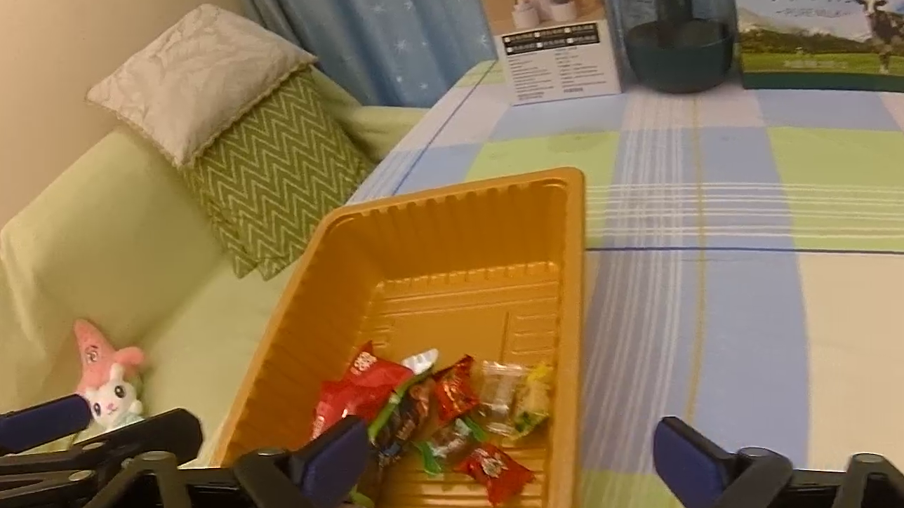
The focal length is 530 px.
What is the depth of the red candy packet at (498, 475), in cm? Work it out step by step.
Real size ≈ 3.4 cm
Edge pixels: (473, 450), (517, 494)
Apparent size = sqrt((517 - 473)^2 + (494 - 450)^2) = 62 px
Distance = focal length * real size / apparent size = 530 * 3.4 / 62 = 29.1 cm
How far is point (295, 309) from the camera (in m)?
0.346
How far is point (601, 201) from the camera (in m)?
0.430
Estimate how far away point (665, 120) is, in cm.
49.6
